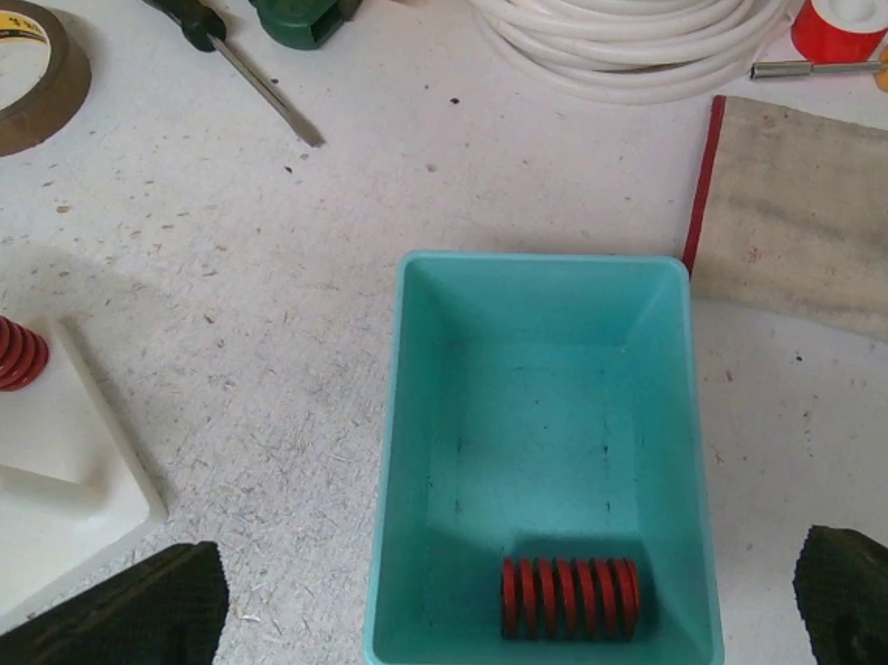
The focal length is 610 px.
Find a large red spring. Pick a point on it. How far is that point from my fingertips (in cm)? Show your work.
Where the fingertips would meet: at (498, 566), depth: about 9.6 cm
Large red spring: at (565, 597), depth: about 22.3 cm
Ahead = object depth - fingertip depth = 22.3 - 9.6 = 12.7 cm
Right of the fingertips: about 2.6 cm
Down from the fingertips: about 5.6 cm
Distance = sqrt(ahead^2 + right^2 + down^2) = sqrt(12.7^2 + 2.6^2 + 5.6^2) = 14.1 cm
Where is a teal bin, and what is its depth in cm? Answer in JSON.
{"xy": [545, 438], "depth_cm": 27.1}
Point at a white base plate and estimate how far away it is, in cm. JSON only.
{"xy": [59, 431], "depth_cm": 26.8}
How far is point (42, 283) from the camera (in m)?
0.30
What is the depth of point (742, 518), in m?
0.26
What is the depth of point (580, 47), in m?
0.32
